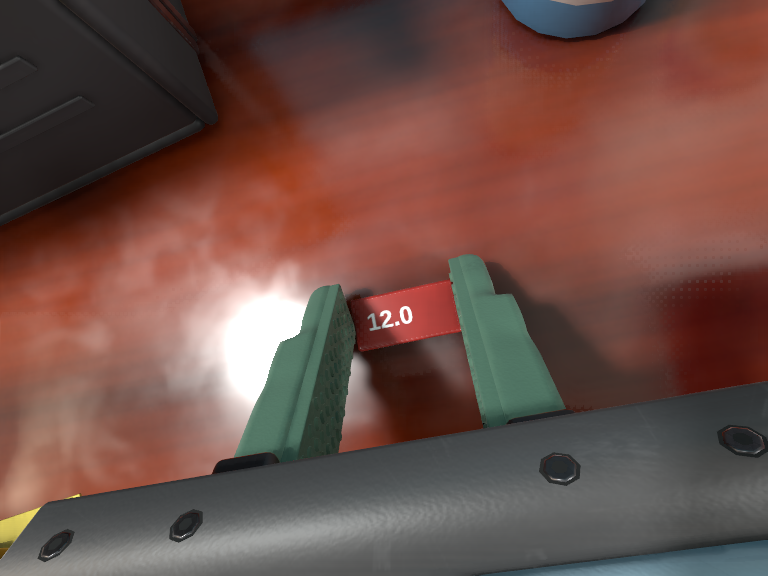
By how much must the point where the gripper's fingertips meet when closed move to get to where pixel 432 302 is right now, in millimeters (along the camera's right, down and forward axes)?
(11, 2, 0)

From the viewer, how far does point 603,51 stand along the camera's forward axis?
0.160 metres

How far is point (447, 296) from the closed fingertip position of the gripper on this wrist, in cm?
1.6

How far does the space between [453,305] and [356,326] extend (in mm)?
34

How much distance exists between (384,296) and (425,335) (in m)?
0.019

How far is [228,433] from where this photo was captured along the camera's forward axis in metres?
0.168

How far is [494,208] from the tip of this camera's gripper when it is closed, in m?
0.047

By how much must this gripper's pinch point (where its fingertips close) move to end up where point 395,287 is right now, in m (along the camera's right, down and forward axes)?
(-0.001, -0.003, 0.011)

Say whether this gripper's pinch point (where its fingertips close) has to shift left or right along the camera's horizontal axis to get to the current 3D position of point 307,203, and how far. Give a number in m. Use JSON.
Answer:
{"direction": "left", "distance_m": 0.035}

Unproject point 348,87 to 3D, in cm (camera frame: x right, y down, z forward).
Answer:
(-1.4, -7.7, 17.5)

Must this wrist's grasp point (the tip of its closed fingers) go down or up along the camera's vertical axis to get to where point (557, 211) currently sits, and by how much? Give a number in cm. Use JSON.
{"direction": "up", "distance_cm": 2.9}

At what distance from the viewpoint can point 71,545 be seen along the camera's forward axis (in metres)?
0.065

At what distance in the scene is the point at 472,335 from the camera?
0.347 ft

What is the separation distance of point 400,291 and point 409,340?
0.055 ft

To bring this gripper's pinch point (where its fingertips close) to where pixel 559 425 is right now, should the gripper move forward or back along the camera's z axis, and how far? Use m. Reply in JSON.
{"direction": "back", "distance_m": 0.092}

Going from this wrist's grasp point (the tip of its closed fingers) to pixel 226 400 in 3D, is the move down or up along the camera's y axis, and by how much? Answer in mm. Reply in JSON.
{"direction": "down", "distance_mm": 39}

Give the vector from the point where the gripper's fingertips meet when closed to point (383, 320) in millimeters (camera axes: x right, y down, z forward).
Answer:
(-6, 8, 2)

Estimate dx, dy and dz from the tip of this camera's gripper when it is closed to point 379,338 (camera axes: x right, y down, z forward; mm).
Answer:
(-7, 14, 1)

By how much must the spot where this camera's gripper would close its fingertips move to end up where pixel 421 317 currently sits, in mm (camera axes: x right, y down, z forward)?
(7, 7, 0)

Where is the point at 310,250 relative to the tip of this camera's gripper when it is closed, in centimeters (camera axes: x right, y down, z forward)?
(-3.3, -1.7, 1.8)
